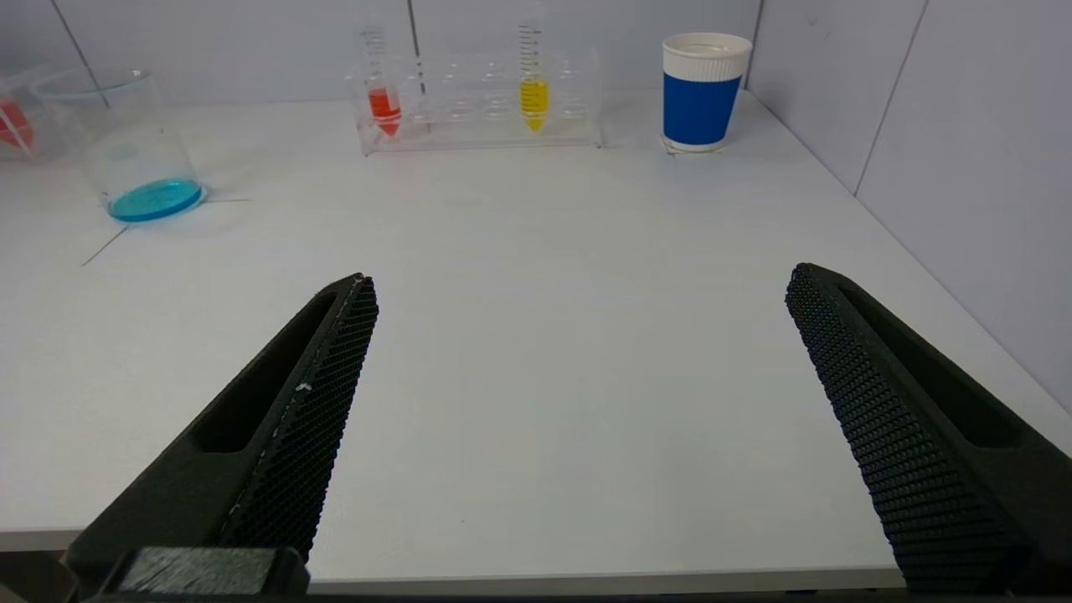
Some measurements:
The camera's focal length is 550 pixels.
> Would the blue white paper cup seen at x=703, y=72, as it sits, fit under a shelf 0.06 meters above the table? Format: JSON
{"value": false}
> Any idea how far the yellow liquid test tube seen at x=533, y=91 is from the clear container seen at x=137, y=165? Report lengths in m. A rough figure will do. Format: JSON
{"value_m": 0.33}
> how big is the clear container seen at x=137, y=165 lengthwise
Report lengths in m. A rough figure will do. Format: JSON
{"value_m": 0.14}
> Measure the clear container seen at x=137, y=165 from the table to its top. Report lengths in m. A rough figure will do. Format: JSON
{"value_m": 0.10}
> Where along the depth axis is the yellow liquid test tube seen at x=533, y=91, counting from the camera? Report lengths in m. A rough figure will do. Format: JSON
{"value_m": 0.51}
